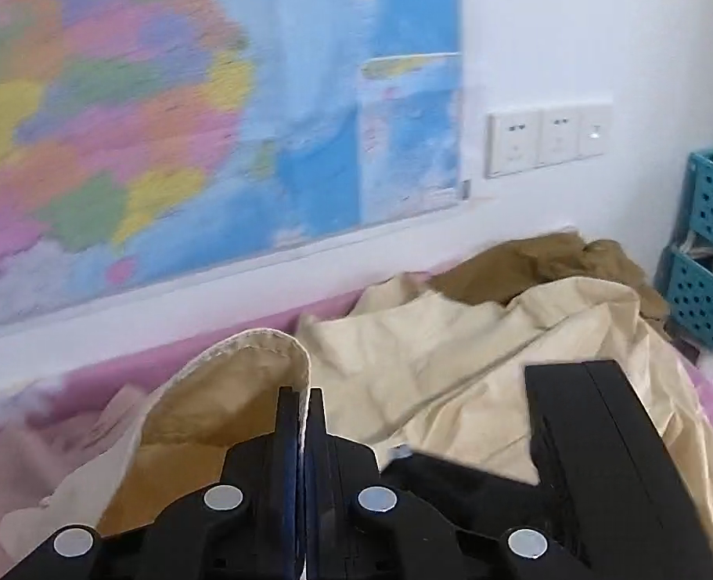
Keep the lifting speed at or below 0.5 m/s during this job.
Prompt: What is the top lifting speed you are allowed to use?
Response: You may lift at up to 0.5 m/s.

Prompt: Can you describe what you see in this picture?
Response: A black gripper is holding the edge of a beige cloth above a pile of rumpled fabric, with a colourful map and power sockets on the white wall behind.

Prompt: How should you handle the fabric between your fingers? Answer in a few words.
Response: Hold it securely without pulling hard

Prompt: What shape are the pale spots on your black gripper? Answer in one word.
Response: Round

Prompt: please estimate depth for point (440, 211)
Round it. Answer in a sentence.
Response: It's 23 in away.

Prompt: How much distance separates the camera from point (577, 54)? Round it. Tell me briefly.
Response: Roughly 21 in from the viewpoint.

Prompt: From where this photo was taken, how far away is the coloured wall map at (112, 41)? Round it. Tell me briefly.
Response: 12 in or so.

